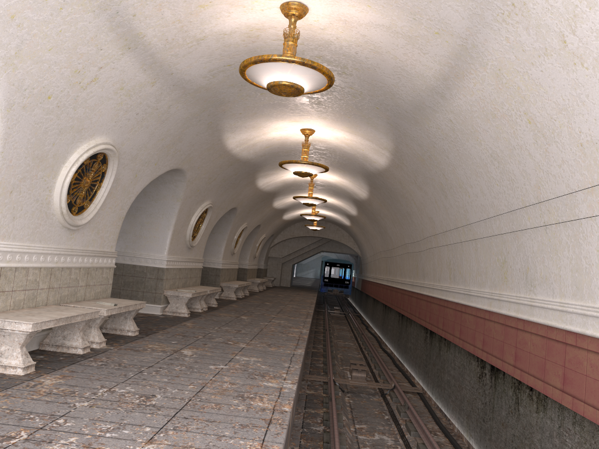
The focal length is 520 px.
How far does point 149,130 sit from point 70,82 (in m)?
2.14

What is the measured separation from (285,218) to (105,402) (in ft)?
68.3

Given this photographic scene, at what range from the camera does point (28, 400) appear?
4.18m

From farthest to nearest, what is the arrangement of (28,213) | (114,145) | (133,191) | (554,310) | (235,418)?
(133,191) > (114,145) > (28,213) > (554,310) > (235,418)

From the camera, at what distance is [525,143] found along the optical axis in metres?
5.09

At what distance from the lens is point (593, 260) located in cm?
435

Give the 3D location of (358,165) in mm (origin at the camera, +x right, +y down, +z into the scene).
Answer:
(1384, -1384, 12093)

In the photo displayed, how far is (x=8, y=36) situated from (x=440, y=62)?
4028 millimetres

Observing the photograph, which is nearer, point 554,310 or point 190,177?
point 554,310

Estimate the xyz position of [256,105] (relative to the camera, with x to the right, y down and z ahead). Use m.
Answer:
(-0.71, -1.98, 8.61)

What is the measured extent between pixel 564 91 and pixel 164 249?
860 cm

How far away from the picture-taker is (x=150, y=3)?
495cm

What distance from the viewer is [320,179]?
626 inches

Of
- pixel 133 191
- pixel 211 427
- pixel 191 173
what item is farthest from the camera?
pixel 191 173

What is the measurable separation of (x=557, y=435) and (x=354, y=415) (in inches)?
173

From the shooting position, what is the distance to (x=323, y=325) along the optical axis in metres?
20.9

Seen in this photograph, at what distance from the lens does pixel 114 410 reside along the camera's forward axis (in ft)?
13.6

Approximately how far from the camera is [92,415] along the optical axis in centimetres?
397

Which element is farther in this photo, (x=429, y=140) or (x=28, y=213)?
(x=429, y=140)

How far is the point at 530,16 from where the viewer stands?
151 inches

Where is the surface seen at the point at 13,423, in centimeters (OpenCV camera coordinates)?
(-200, 139, 362)

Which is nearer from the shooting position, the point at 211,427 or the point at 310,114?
the point at 211,427

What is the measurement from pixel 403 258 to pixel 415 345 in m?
2.83
